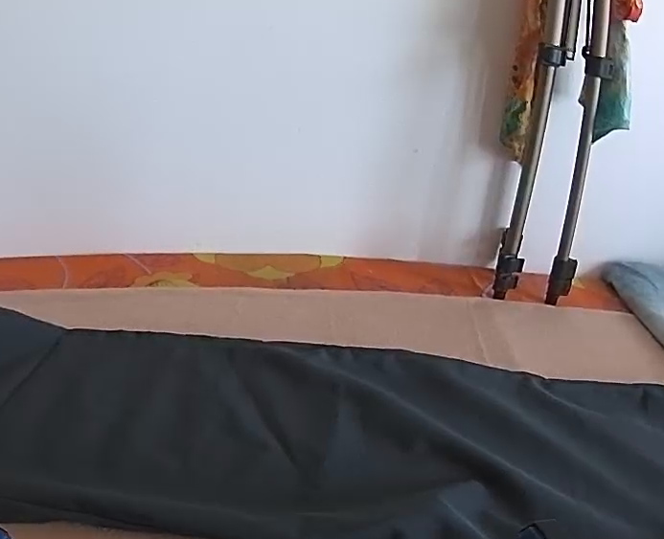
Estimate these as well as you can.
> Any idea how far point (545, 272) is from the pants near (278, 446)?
42.0 centimeters
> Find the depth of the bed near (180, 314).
47.6 centimeters
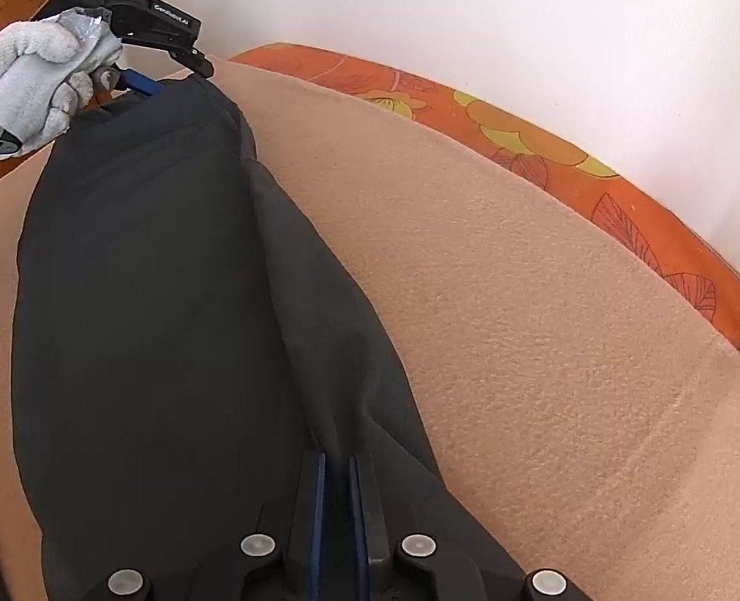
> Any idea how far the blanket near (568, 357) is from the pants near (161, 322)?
18.9 centimeters
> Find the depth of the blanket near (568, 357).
16.4 centimeters
